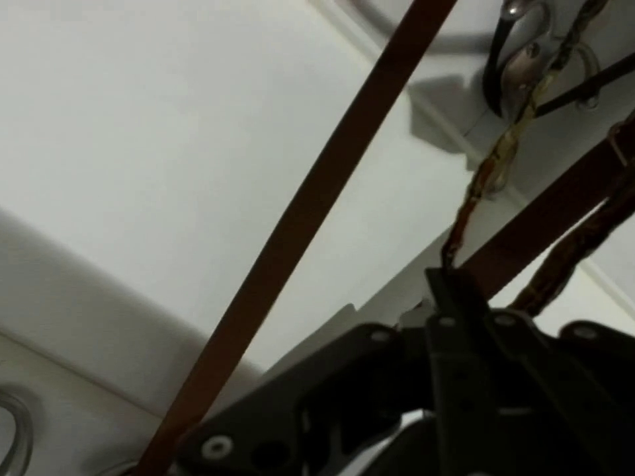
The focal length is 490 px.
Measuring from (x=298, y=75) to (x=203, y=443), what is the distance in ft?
0.64

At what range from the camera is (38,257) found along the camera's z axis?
257 millimetres

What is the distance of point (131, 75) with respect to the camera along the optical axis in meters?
0.23

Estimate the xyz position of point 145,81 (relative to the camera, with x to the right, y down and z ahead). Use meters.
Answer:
(-0.079, -0.073, 0.235)

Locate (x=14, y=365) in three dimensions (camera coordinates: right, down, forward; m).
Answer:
(-0.164, 0.070, 0.280)

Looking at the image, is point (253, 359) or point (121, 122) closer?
point (121, 122)

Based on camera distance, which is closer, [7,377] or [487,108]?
[487,108]

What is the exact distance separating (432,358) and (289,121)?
173mm

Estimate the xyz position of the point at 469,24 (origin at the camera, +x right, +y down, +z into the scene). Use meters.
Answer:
(0.076, -0.106, 0.235)

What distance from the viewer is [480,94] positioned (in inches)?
9.60

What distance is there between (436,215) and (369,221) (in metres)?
0.04

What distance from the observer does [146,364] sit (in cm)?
27.9

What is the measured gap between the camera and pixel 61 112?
239 millimetres

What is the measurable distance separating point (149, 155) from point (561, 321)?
0.26 metres

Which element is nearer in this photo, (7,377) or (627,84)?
(627,84)

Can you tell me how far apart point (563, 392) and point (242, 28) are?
0.21 m

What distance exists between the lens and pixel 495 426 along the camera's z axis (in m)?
0.08

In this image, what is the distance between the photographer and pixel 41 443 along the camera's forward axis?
0.29 m

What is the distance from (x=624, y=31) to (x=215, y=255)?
0.24m

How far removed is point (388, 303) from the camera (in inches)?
10.60

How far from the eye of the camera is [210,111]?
24.2cm
